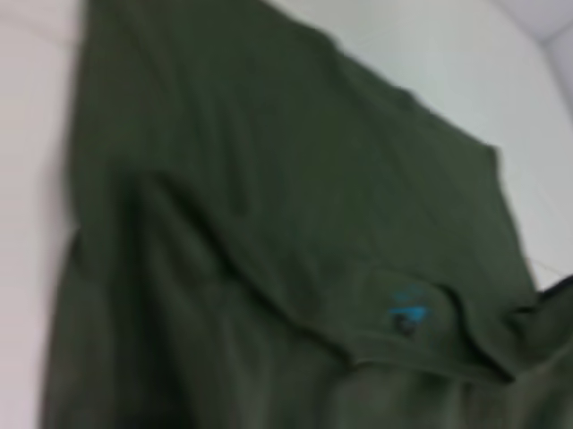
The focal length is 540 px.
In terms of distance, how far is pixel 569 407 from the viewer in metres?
0.51

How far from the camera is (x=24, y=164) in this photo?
0.893 ft

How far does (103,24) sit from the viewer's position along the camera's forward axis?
0.34 m

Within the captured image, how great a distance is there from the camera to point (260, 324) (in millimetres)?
314

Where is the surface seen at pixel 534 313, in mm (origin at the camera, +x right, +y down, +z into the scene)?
(247, 93, 536)

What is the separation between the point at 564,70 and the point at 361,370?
92.0 cm

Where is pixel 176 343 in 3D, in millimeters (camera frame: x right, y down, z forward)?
(-52, 63, 276)

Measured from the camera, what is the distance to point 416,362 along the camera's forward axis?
1.323 feet

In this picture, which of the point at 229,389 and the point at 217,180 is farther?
the point at 217,180

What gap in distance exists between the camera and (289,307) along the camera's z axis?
34.2 cm

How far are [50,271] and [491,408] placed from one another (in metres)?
0.36

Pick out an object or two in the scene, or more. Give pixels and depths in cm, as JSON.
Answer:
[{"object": "blue logo", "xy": [407, 312], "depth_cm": 42.2}, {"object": "shirt", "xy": [269, 250], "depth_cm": 34.7}]

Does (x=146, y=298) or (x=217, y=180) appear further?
(x=217, y=180)

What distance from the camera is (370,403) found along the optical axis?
354mm

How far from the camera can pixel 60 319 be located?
24.9 centimetres

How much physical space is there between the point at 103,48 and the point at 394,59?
378 millimetres

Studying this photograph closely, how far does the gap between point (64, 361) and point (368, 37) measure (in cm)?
48.5

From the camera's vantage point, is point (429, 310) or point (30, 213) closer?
point (30, 213)
